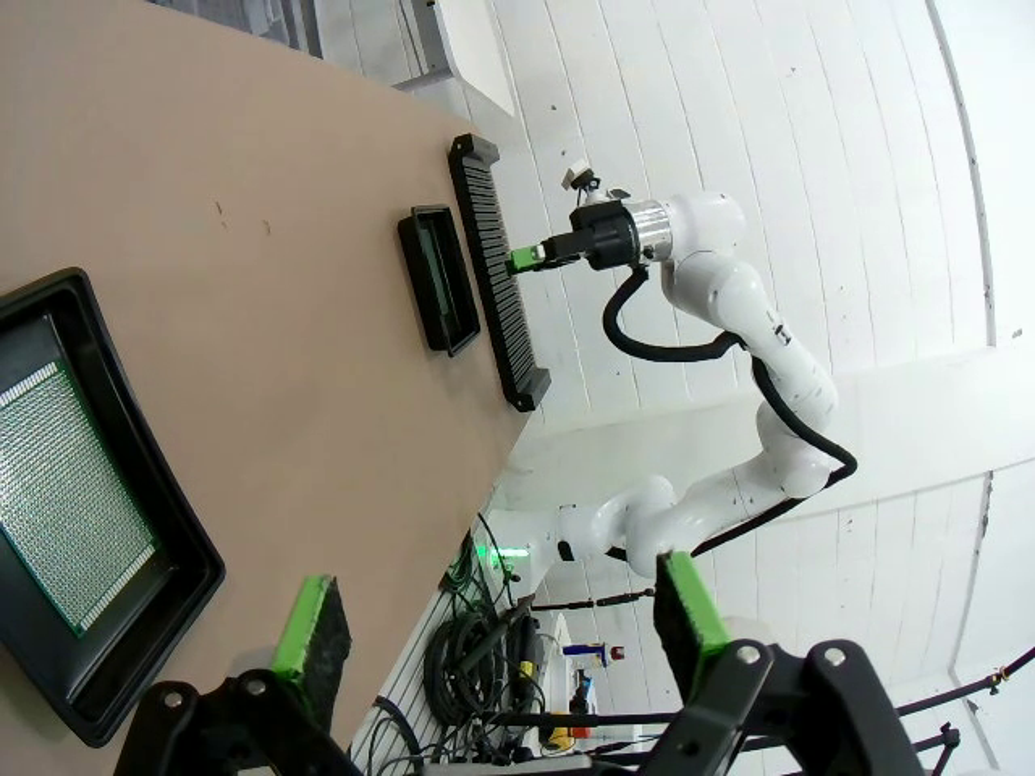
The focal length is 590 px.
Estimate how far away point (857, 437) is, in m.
1.939
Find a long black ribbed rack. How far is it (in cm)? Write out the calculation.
Pixel: (473, 154)
Edge pixels: (468, 134), (531, 409)
Apparent span = √((531 - 468)² + (409 - 134)²) = 282 px
Actual span ≈ 47.6 cm
Distance from the camera = focal length · actual span / apparent span = 590 · 47.6 / 282 = 99.6 cm
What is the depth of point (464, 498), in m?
0.748
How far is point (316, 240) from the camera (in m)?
0.501
